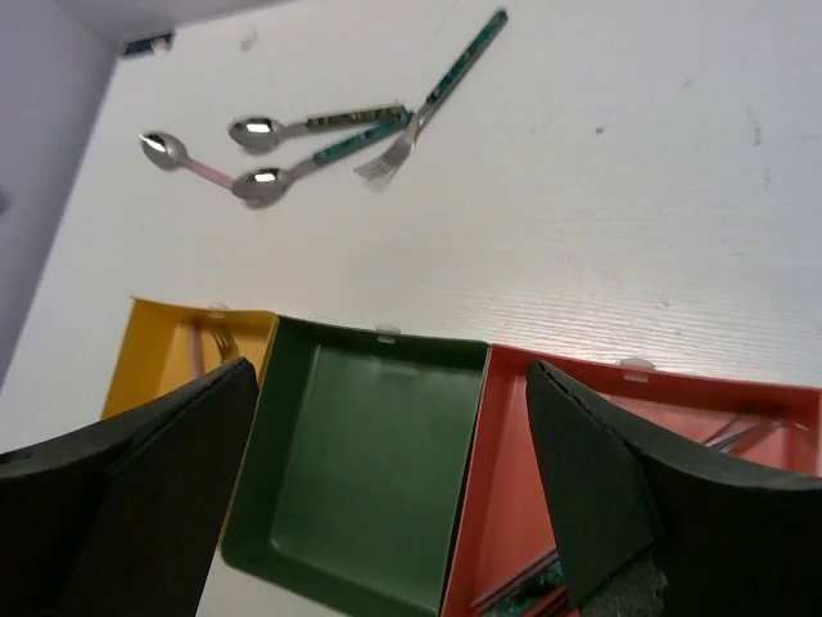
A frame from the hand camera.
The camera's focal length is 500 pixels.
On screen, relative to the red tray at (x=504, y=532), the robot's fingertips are higher.
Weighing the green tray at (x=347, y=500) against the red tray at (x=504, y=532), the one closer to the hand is the red tray.
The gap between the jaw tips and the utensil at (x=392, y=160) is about 0.380 m.
